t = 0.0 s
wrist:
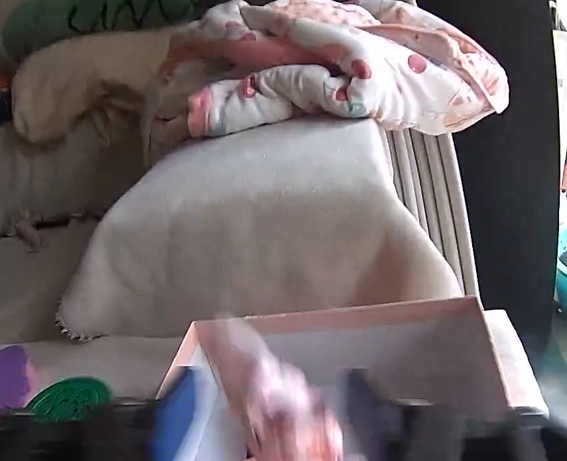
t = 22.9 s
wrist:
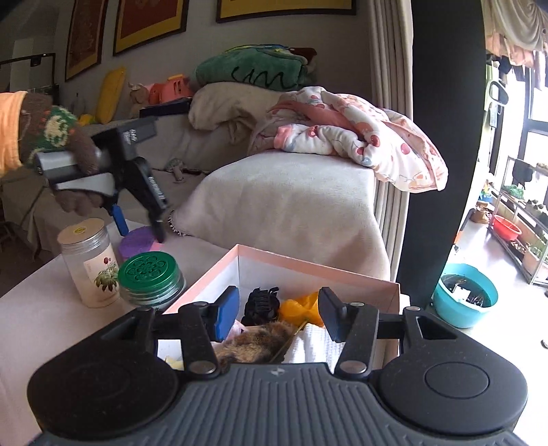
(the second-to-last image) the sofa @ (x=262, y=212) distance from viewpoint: 369mm.
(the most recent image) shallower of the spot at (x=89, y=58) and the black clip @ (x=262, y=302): The black clip @ (x=262, y=302).
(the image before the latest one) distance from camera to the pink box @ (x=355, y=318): 314mm.
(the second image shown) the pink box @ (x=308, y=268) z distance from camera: 278mm.
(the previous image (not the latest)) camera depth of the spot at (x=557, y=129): 868mm.
